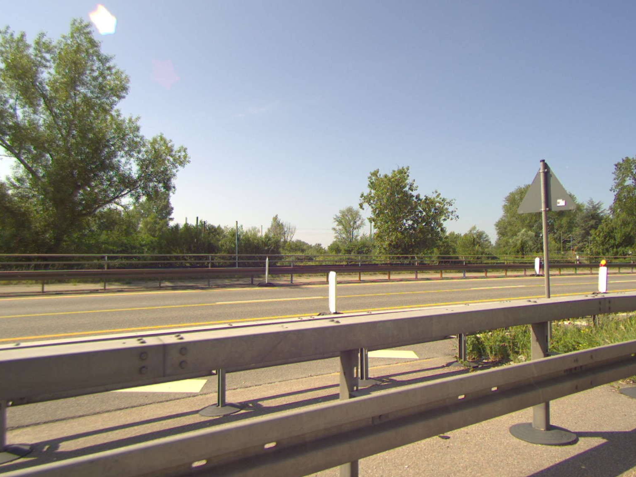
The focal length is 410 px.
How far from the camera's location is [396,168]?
31149 mm

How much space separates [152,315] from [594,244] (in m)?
54.3

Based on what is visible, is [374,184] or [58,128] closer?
[58,128]

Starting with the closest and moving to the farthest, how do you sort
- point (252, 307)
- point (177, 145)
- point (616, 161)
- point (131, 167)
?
point (252, 307), point (131, 167), point (177, 145), point (616, 161)

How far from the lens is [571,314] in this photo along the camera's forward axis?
12.2 ft

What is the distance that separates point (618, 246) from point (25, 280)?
5659 cm

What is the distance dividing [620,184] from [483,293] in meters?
72.6

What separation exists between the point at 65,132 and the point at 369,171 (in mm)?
21762

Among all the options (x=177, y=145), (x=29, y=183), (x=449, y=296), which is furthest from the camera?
(x=177, y=145)

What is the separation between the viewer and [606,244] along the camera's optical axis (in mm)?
49598

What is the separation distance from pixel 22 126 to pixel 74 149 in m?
2.73

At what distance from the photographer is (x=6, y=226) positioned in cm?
1779

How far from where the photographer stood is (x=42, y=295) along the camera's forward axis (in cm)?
1297

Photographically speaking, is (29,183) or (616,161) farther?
(616,161)

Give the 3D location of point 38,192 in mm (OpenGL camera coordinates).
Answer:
(-12532, 1960, -18084)

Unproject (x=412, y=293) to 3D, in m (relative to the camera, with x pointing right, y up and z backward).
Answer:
(3.68, -2.07, -16.16)

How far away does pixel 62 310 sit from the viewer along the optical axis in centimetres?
1061

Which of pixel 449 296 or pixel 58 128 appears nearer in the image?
pixel 449 296

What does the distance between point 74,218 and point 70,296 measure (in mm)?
9122

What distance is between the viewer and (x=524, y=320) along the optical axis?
10.9 feet

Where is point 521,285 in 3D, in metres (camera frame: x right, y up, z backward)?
(9.96, -2.21, -20.40)

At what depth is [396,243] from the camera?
32707 millimetres

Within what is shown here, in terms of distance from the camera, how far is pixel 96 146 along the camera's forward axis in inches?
810
